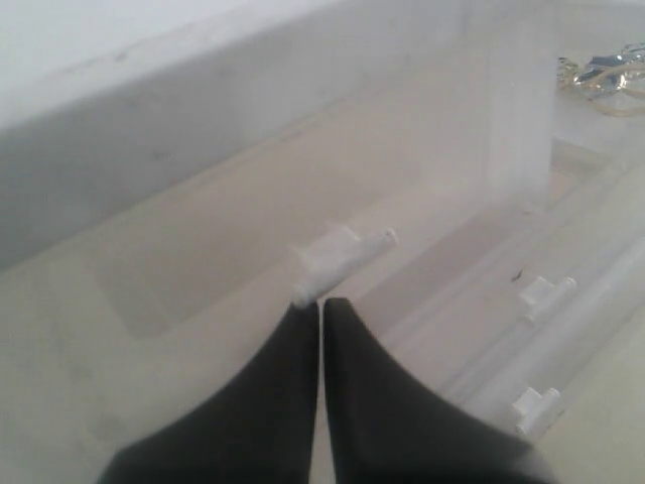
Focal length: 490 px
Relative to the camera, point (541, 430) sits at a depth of 26.7cm.
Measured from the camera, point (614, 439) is 26.1cm away.
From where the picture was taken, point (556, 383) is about 28.4cm away.
